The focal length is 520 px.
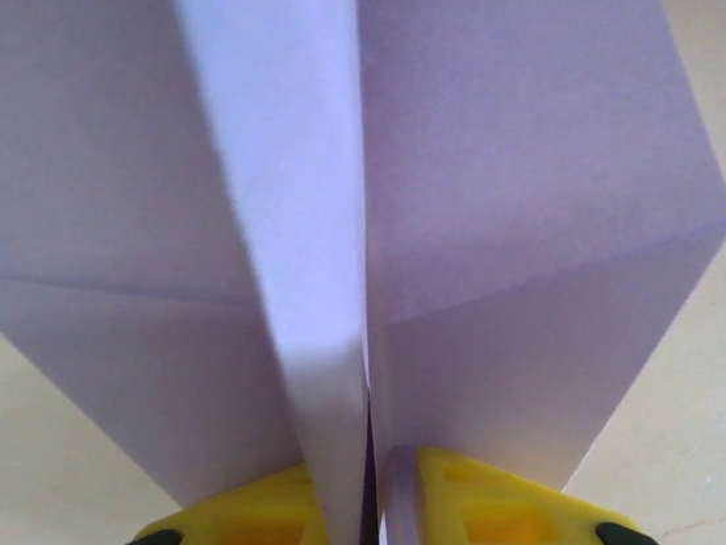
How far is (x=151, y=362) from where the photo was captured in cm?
9.2

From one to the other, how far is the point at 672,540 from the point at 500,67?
10.6 centimetres

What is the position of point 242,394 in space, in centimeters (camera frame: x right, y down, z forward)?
(-2.1, 2.2, 9.3)

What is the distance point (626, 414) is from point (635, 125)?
55 mm

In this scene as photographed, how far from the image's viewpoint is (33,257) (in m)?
0.086

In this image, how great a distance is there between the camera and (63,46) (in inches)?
3.08

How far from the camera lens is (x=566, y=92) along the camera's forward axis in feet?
0.265

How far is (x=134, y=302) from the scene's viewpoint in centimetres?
8.9

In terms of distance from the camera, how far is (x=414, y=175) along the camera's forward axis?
0.273ft

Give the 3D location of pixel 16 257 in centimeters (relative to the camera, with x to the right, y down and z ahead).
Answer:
(-5.7, -0.2, 8.6)

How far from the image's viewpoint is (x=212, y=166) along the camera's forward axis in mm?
82

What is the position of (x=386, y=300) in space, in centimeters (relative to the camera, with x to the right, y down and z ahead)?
(0.4, 0.5, 8.9)

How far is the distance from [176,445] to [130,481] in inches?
0.52

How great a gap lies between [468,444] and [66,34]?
9.5 cm

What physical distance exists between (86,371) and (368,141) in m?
0.064

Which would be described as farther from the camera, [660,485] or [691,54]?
[660,485]

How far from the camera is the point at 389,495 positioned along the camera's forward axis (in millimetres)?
94

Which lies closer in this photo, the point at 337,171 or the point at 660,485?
the point at 337,171

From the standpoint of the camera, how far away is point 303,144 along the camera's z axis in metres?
0.080

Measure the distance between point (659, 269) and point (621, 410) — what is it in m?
0.029
